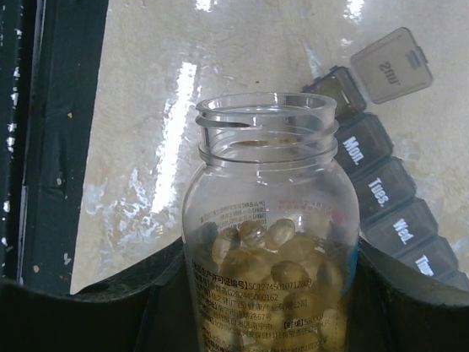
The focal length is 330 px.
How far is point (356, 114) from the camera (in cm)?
17.6
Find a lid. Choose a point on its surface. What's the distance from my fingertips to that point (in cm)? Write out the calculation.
Where the fingertips would meet: at (273, 226), depth ≈ 14.9 cm
Lid: at (392, 69), depth ≈ 19.1 cm
Ahead = object depth − fingertip depth = 19.1 − 14.9 = 4.2 cm
Right of the fingertips ≈ 6.9 cm
Down from the fingertips ≈ -8.6 cm
Total distance = √(ahead² + right² + down²) = √(4.2² + 6.9² + (-8.6)²) = 11.8 cm
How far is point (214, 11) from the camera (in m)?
0.181
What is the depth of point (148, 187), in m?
0.205
